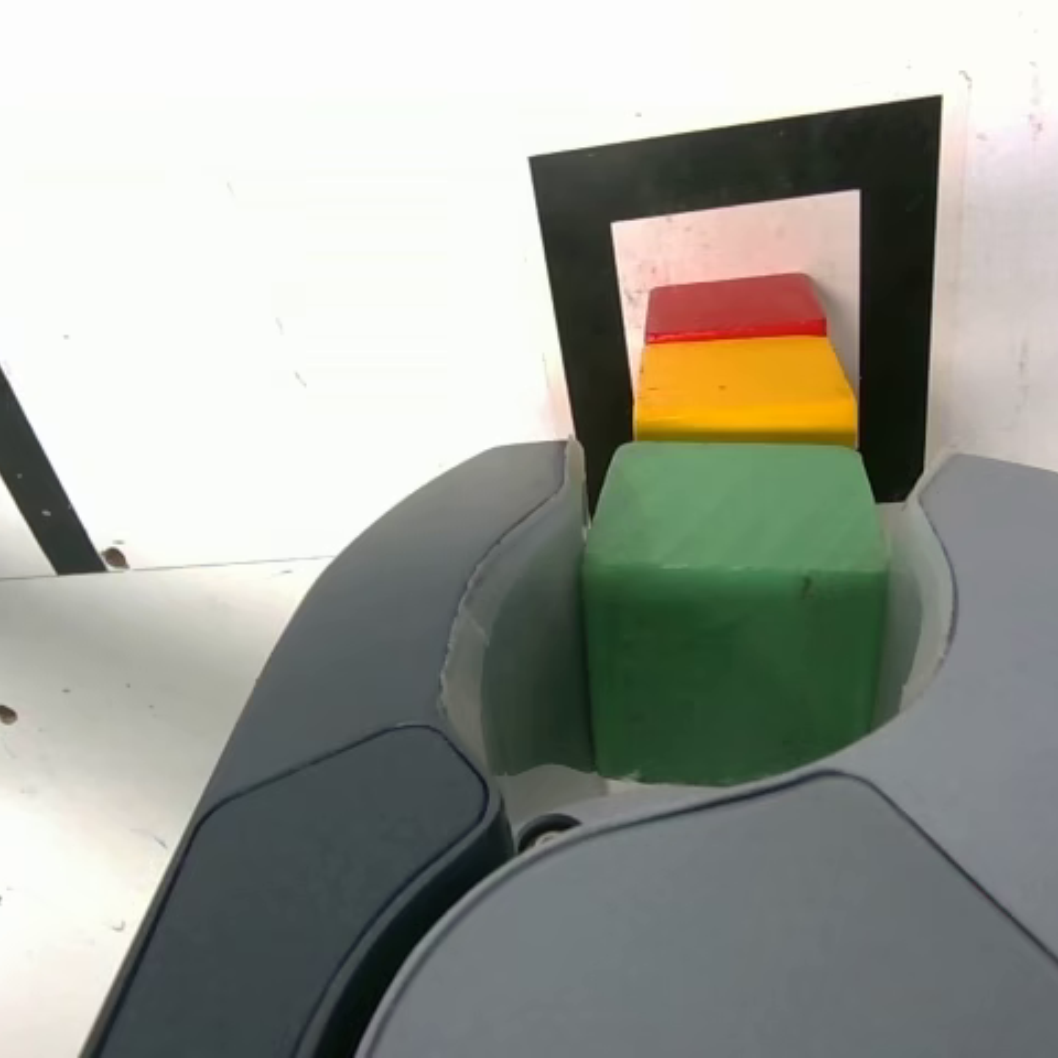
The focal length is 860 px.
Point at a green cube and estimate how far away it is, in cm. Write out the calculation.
Position in the image: (732, 556)
Opposite edges: (585, 613), (882, 613)
Size in the image = 882 - 585 = 297 px
Actual size ≈ 3.7 cm
Distance = focal length · actual size / size in the image = 860 · 3.7 / 297 = 10.7 cm
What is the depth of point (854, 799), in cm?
6.0
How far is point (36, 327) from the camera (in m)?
0.250
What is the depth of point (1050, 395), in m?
0.229
